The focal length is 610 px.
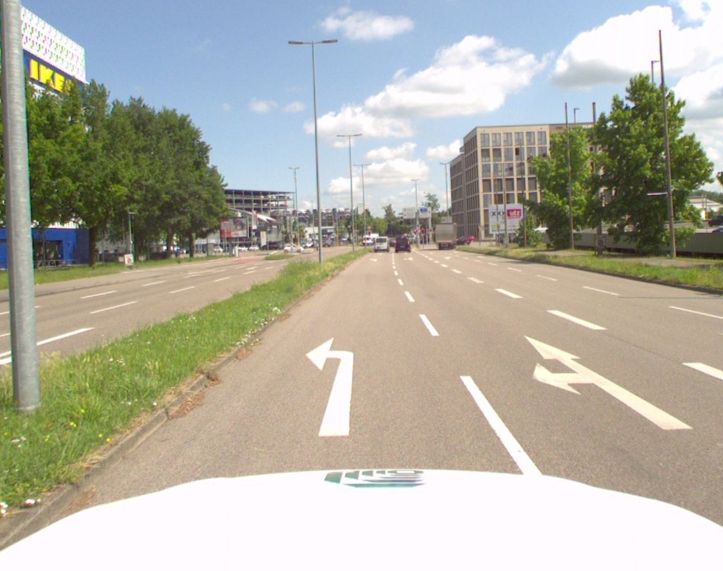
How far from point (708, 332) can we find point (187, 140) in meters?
72.2

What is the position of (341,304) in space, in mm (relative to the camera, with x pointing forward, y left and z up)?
(15521, 521, -448)

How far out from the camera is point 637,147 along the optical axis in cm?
3278

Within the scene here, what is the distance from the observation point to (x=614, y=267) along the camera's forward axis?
25.3 metres

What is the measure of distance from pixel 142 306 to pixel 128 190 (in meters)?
39.1

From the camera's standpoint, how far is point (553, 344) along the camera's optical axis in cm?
917

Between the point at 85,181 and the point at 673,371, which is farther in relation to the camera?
the point at 85,181

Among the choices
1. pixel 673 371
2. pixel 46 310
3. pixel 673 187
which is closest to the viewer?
pixel 673 371

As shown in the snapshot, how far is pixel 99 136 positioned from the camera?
167 feet

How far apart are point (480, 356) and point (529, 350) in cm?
91

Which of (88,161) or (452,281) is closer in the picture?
(452,281)

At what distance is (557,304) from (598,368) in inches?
302

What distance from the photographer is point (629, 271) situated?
23509mm

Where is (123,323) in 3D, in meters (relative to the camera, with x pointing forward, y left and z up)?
(12.92, 5.03, -0.75)

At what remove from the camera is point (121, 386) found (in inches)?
217

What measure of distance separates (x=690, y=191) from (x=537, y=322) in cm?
2605

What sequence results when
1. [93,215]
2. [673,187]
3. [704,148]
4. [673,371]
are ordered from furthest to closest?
1. [93,215]
2. [704,148]
3. [673,187]
4. [673,371]

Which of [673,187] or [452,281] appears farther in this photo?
[673,187]

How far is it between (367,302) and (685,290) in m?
9.80

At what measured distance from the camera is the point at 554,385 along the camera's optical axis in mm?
6548

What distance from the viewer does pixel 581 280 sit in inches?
905

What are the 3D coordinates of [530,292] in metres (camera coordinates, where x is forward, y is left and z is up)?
(18.31, -5.07, -0.17)

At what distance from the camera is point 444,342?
935cm
